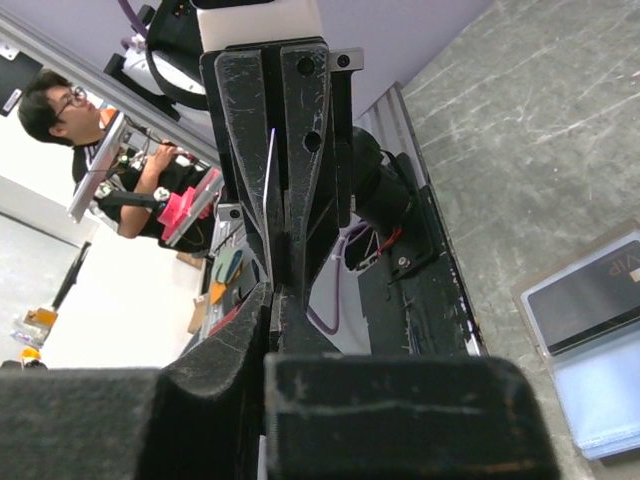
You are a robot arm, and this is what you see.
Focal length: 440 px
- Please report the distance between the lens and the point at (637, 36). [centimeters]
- 41.1 centimeters
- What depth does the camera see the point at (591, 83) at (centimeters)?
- 42.6 centimeters
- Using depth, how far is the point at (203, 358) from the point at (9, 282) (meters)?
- 3.237 meters
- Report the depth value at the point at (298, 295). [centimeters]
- 18.0 centimeters
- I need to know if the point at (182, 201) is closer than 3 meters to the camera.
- yes
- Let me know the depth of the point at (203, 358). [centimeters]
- 8.2 centimeters
